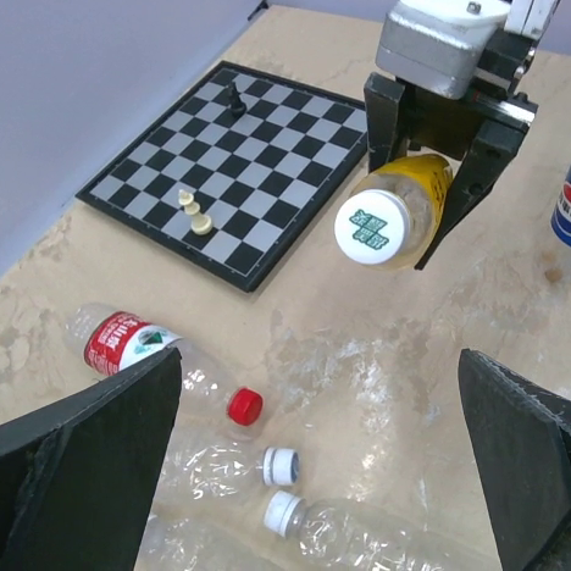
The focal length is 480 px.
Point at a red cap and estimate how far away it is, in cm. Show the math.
Position in the image: (245, 406)
Edge pixels: (236, 421), (256, 391)
Size in the image = sqrt((256 - 236)**2 + (421 - 391)**2) = 36 px
Real size ~ 3.0 cm
Depth = focal length * real size / size in the image = 480 * 3.0 / 36 = 40.0 cm
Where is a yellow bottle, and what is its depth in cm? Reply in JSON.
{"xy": [387, 223], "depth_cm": 18.7}
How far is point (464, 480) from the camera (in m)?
0.41
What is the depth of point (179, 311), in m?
0.54
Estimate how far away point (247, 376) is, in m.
0.48
